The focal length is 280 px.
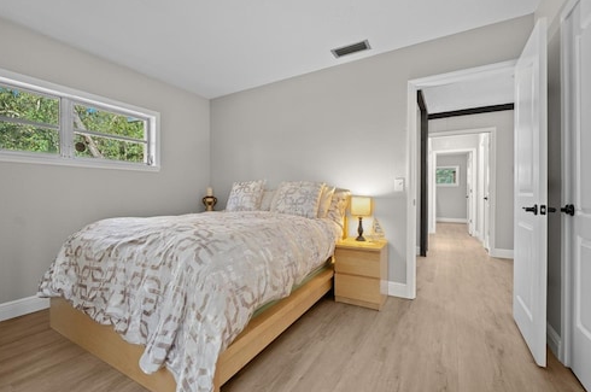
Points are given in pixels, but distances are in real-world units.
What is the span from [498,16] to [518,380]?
2663 mm

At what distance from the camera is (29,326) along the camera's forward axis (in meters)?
1.96

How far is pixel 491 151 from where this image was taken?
16.6 ft

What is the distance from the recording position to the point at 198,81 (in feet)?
11.5

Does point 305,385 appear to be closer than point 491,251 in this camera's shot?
Yes

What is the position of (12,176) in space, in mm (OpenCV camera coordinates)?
(-2378, -161, 2077)

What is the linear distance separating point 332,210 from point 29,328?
2.79 m

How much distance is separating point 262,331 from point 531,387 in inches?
56.3

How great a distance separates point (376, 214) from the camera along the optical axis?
3063mm

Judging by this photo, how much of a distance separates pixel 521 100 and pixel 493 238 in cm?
324

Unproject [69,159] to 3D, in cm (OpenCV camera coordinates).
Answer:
(-219, -35, 245)

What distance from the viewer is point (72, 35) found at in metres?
2.32

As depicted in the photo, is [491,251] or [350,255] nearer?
[350,255]

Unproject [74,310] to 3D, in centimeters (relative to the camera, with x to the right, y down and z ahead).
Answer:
(-151, 78, 174)

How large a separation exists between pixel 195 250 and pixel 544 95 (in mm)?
2135

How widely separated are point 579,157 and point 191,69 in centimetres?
334

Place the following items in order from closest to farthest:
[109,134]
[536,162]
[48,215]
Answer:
1. [536,162]
2. [48,215]
3. [109,134]

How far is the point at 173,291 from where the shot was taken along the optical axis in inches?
50.0

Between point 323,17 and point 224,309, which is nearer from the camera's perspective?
point 224,309

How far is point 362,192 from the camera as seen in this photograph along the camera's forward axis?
3152 millimetres

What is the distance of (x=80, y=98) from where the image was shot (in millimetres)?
2571

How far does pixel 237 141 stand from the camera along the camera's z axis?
156 inches

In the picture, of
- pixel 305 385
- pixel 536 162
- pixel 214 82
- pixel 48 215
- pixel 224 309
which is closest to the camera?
pixel 224 309
